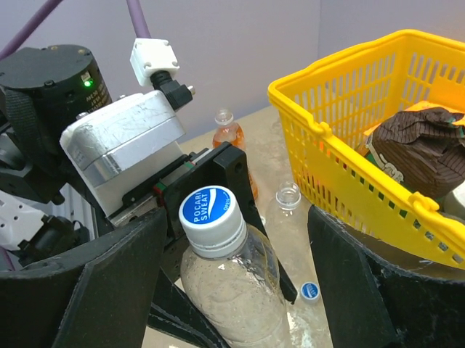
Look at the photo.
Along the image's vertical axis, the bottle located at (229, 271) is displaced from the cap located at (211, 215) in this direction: down.
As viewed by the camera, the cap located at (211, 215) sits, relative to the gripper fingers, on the left.
